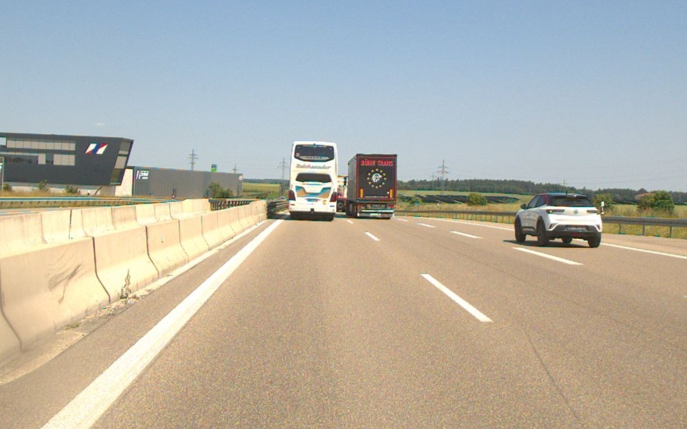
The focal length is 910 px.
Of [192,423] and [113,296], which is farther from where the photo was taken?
[113,296]

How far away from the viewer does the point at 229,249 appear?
897 inches

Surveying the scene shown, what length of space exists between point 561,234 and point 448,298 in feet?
44.8

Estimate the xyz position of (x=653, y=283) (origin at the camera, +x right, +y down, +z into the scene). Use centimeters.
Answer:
(534, 113, 1581)

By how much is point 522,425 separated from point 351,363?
235cm

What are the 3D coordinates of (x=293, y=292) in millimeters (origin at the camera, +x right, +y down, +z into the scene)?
(-739, 1104, 13529)

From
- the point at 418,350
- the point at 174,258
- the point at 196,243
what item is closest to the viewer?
the point at 418,350

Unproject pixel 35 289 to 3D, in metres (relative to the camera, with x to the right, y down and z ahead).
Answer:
(-3.13, 0.72, 9.30)

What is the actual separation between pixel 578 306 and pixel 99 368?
7.10m

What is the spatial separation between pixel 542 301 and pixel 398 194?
43.8 meters

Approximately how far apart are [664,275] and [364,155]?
40055 millimetres

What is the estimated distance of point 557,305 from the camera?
1250cm

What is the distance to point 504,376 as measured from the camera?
302 inches

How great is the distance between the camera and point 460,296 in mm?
13498

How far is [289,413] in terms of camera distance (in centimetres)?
625

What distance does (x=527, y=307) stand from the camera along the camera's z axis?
40.0ft

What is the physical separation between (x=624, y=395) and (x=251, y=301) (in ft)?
21.6

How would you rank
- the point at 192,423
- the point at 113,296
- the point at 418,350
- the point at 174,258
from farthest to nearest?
the point at 174,258 > the point at 113,296 > the point at 418,350 > the point at 192,423

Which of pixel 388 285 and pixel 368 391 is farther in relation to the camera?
pixel 388 285

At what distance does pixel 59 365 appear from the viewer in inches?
306

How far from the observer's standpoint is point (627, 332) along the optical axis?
33.3 ft

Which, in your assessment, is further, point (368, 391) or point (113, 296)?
point (113, 296)

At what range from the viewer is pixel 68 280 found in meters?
10.5
